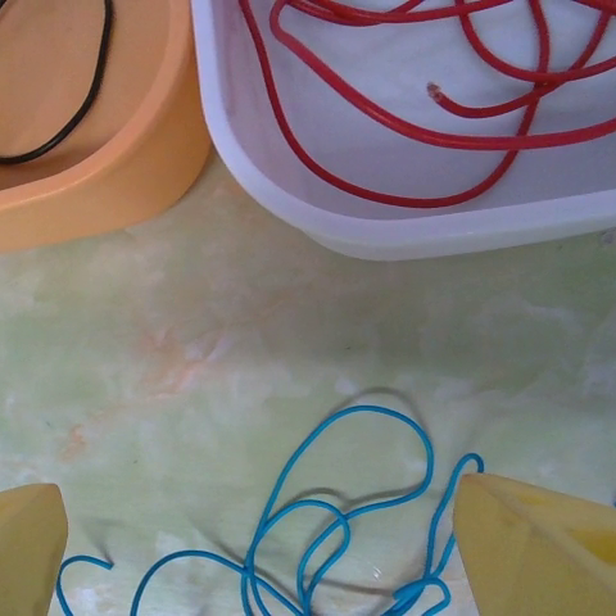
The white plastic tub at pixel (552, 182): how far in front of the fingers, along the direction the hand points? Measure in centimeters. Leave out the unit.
10.0
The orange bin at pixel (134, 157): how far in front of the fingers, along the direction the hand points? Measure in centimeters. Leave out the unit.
7.8
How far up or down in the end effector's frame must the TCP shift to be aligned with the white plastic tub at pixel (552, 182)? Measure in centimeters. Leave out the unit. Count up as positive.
4.1
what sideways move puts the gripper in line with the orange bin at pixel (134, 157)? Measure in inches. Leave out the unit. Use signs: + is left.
1.4
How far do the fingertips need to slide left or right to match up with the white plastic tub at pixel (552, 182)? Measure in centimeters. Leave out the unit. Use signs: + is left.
-10.0
